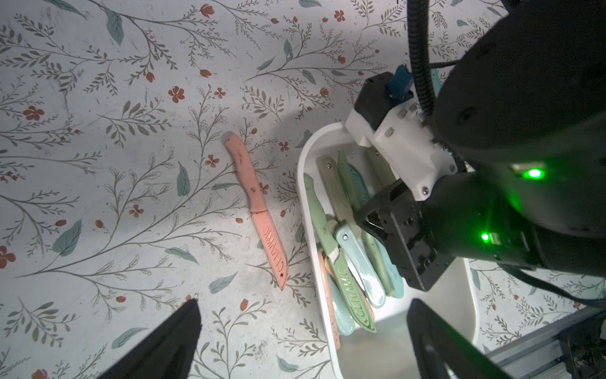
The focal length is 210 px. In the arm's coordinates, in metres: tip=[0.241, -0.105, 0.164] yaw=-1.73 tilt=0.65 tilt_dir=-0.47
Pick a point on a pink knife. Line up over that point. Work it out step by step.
Pink knife: pixel (259, 213)
Spot straight below the gripper: (272, 257)
Offset right in the picture ≈ -0.016 m
Offset up in the picture ≈ 0.045 m
Picture right, in the arm's axes = (cos(yaw), sin(yaw)) = (cos(-1.73), sin(-1.73)) = (-0.159, -0.987)
Picture up, in the arm's axes = (-sin(yaw), cos(yaw)) = (0.987, -0.159)
Move = offset right × picture right + offset up × picture up = -0.016 × (-0.159, -0.987) + 0.045 × (0.987, -0.159) = (0.047, 0.009) m
Goal = tip + move = (0.241, -0.105) + (0.047, 0.009) = (0.288, -0.096) m
Distance to move = √(0.047² + 0.009²) = 0.048 m
Lined up already (within 0.02 m)? 0.048 ≥ 0.02, so no
